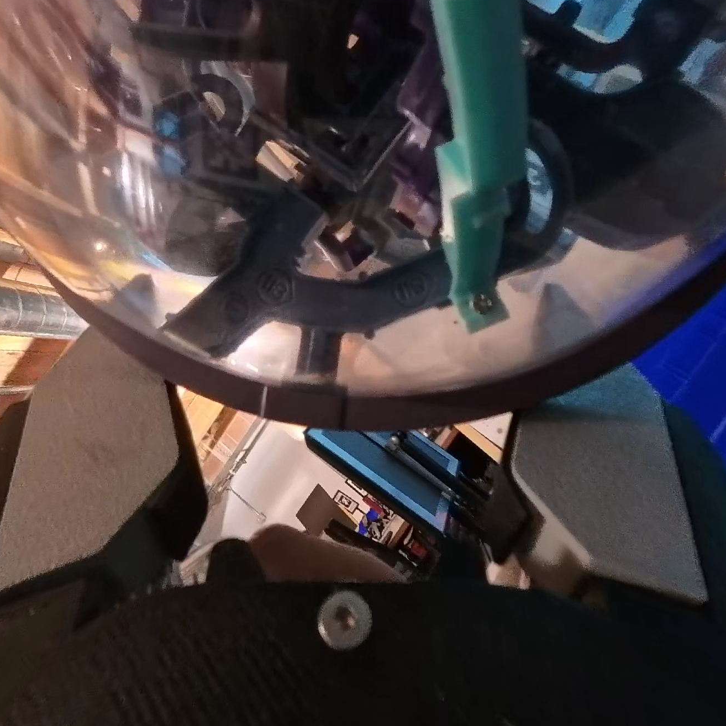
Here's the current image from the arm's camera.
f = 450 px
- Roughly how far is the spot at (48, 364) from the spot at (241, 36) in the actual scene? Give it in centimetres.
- Roughly 407 cm in a straight line.
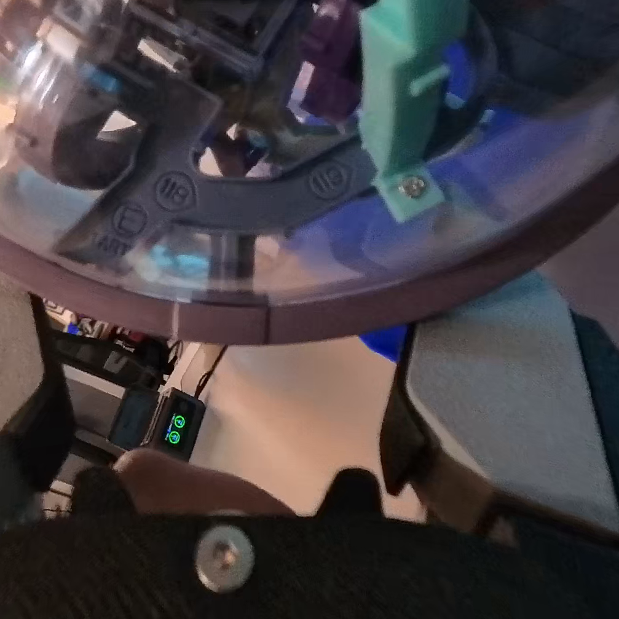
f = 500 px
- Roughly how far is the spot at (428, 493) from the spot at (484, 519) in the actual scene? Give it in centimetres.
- Roughly 1 cm in a straight line.
